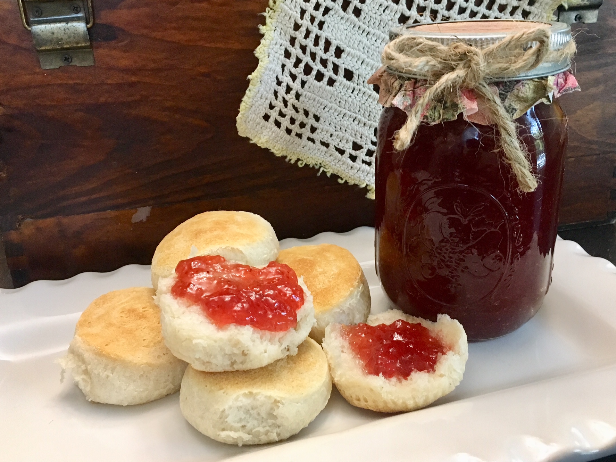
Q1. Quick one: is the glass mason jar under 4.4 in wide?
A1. Yes

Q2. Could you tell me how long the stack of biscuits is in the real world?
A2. Approximately 6.3 in

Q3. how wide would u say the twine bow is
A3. Approximately 2.8 in

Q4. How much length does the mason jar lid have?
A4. Approximately 2.7 in

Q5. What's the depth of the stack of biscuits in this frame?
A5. Approximately 11.7 in

